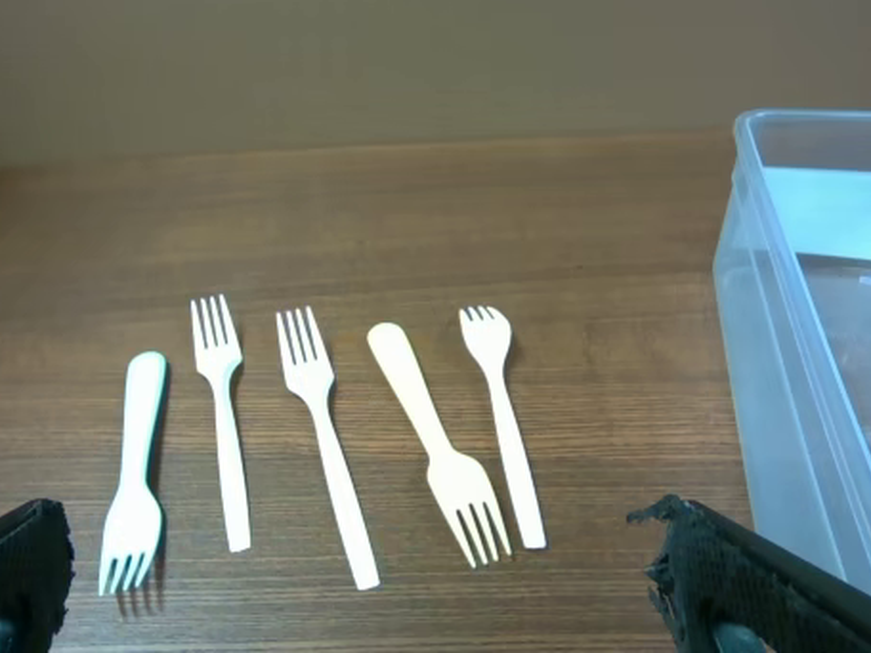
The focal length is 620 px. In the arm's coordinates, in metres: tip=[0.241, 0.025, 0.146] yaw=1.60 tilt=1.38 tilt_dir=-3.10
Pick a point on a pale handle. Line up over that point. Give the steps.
Pale handle: pixel (388, 338)
Going straight down, the gripper lands: below the image
Gap right in the image: about -0.001 m
Gap up in the image: about 0.230 m
Image right, in the arm's axes = (cos(yaw), sin(yaw)) = (cos(1.60), sin(1.60)) = (-0.029, 1.000)
Image up, in the arm's axes = (-sin(yaw), cos(yaw)) = (-1.000, -0.029)
Move = gap right * image right + gap up * image up = -0.001 * (-0.029, 1.000) + 0.230 * (-1.000, -0.029) = (-0.230, -0.008) m
Goal = tip + move = (0.241, 0.025) + (-0.230, -0.008) = (0.011, 0.017) m
Length of the move = sqrt((-0.230)^2 + (-0.008)^2) = 0.230 m
Lined up to begin with (within 0.02 m)? 0.230 >= 0.02, so no
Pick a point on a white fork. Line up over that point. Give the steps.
White fork: pixel (218, 350)
Going straight down, the gripper lands: below the image
Gap right in the image: about -0.104 m
Gap up in the image: about 0.229 m
Image right, in the arm's axes = (cos(yaw), sin(yaw)) = (cos(1.60), sin(1.60)) = (-0.029, 1.000)
Image up, in the arm's axes = (-sin(yaw), cos(yaw)) = (-1.000, -0.029)
Move = gap right * image right + gap up * image up = -0.104 * (-0.029, 1.000) + 0.229 * (-1.000, -0.029) = (-0.226, -0.111) m
Goal = tip + move = (0.241, 0.025) + (-0.226, -0.111) = (0.015, -0.086) m
Length of the move = sqrt((-0.226)^2 + (-0.111)^2) = 0.252 m
Lined up to begin with (within 0.02 m)? 0.252 >= 0.02, so no
